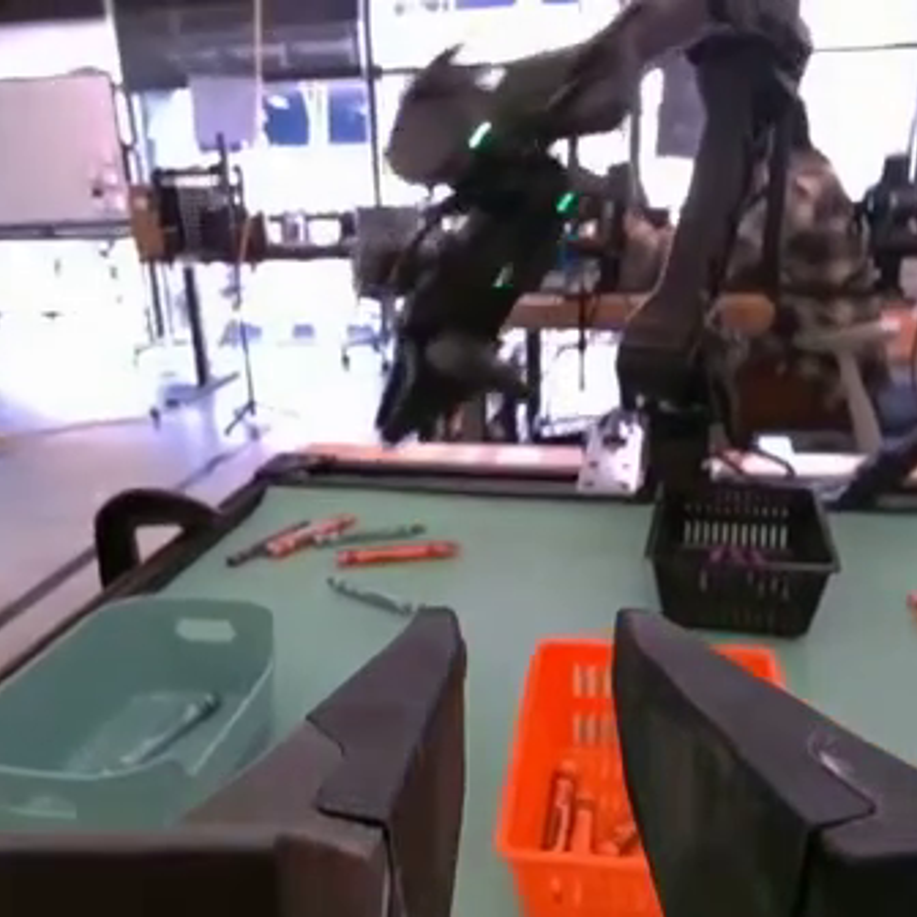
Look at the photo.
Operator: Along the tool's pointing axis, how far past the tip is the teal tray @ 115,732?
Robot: about 30.4 centimeters
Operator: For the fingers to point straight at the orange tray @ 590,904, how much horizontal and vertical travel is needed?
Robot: 3.9 centimeters right, 19.5 centimeters down
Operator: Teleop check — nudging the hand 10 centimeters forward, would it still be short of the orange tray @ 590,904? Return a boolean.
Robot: true
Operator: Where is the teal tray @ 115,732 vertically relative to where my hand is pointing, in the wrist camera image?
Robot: 22.4 centimeters down
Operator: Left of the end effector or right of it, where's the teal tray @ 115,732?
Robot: left
